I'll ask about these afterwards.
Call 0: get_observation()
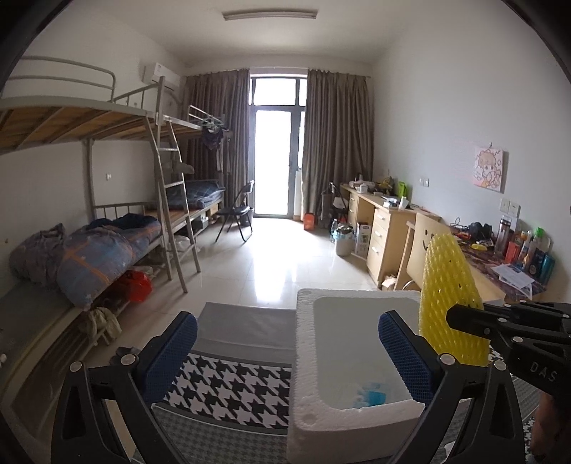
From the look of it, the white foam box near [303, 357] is 17 cm from the camera.
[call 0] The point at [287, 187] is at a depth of 376 cm.
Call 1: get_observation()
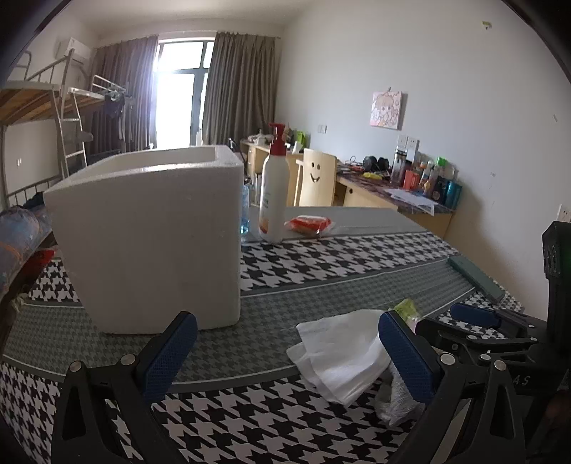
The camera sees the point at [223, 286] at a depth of 18 cm.
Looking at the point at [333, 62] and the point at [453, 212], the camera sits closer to the point at [453, 212].
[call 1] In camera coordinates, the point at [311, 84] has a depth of 211 cm.
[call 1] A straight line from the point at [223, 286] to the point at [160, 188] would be 10 cm long.
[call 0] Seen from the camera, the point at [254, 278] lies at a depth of 203 cm.
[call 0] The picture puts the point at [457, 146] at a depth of 129 cm.
